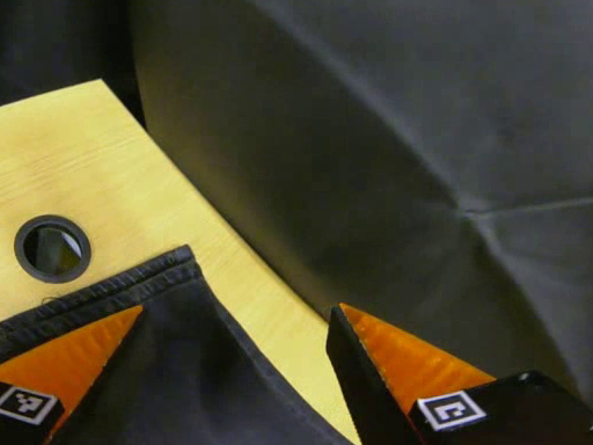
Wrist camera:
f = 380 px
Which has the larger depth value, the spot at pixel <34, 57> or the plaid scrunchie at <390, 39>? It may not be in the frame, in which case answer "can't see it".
can't see it
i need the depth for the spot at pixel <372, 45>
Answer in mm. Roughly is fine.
202 mm
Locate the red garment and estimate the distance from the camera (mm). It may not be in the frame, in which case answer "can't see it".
can't see it
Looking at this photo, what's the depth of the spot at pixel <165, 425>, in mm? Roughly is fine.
213 mm
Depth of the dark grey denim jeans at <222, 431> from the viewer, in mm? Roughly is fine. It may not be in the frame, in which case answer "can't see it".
236 mm
